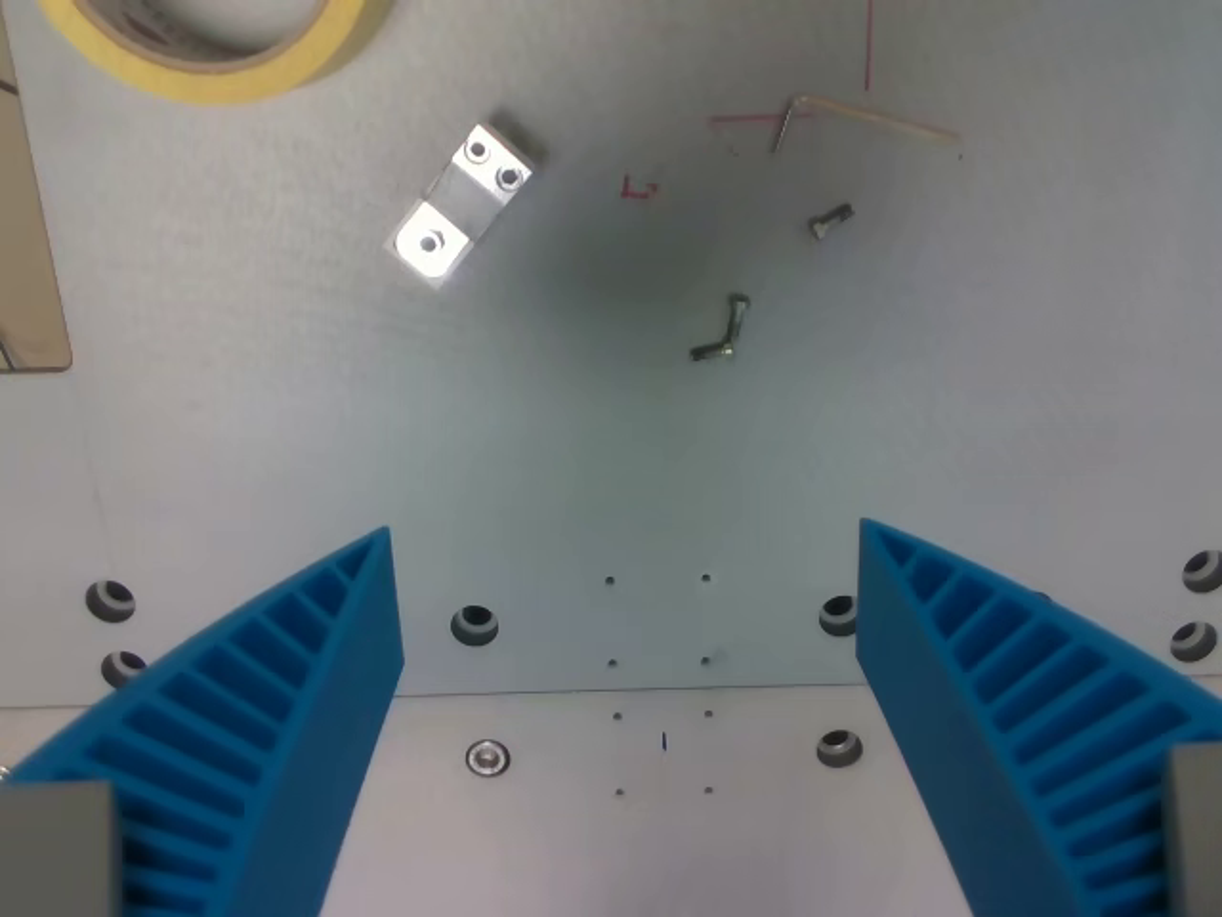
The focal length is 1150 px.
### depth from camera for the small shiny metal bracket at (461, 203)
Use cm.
28.4 centimeters.

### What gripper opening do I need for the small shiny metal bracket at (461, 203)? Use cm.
1.7 centimeters.

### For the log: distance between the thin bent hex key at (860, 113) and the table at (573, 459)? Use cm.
11.7 centimeters.

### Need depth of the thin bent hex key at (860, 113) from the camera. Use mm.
284 millimeters.

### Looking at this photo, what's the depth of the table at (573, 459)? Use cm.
32.2 centimeters.

